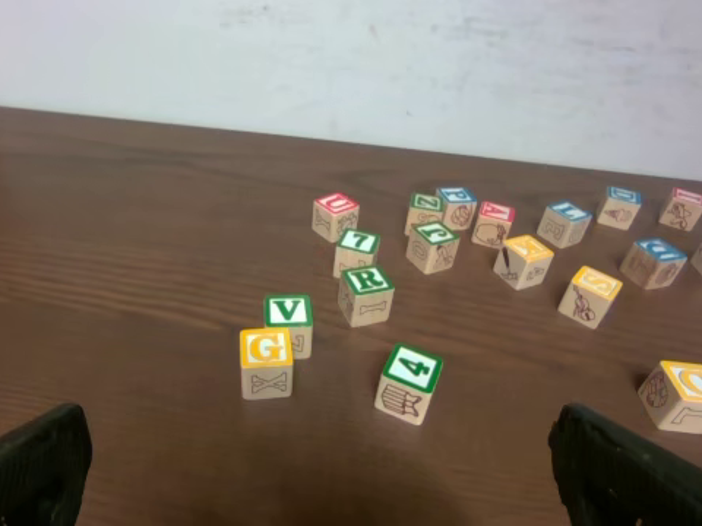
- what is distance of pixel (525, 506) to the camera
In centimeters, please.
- 25.0 cm
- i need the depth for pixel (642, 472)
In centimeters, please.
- 7.2 cm
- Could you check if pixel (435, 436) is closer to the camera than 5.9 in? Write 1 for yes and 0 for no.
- 0
